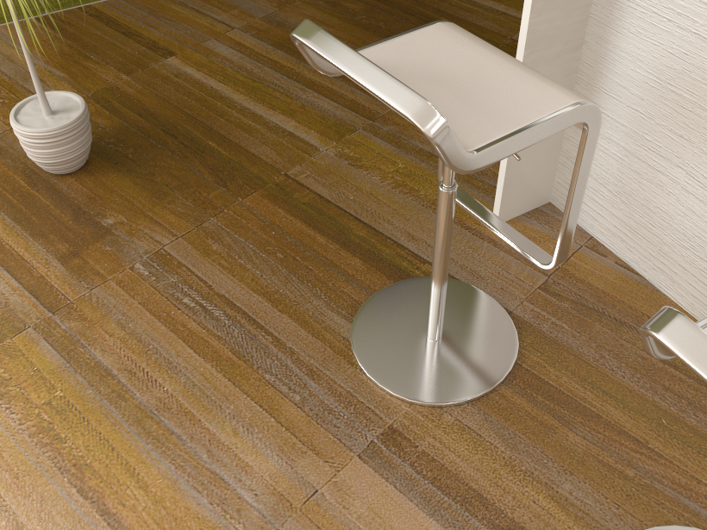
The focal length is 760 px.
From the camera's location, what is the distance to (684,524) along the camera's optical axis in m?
1.56

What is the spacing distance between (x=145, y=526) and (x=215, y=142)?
4.45ft

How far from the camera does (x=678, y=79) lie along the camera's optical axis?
173 centimetres

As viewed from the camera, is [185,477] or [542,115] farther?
[185,477]

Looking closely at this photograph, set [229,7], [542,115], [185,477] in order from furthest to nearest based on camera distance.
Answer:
1. [229,7]
2. [185,477]
3. [542,115]

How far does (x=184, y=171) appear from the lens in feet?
8.01

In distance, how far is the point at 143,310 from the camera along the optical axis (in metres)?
2.01

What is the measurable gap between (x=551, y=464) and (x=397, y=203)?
95 centimetres

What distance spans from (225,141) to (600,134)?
1210 mm

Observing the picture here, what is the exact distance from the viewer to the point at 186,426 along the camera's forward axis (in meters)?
1.75

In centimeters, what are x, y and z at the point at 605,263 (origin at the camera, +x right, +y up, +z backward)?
(70, 0, -211)

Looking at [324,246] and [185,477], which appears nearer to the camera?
[185,477]

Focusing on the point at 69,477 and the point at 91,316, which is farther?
the point at 91,316

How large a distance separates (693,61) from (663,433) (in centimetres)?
83

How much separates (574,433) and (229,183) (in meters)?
1.28

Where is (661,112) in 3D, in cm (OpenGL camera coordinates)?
(74, 36, -181)

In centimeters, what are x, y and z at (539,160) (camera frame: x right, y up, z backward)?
(53, 30, -215)

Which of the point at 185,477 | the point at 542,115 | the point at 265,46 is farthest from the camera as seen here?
the point at 265,46

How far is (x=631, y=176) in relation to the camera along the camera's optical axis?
197 cm

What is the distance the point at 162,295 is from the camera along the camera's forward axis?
2.05m

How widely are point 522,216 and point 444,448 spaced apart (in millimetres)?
845

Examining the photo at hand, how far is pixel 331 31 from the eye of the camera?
3103 mm

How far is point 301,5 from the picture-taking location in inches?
129
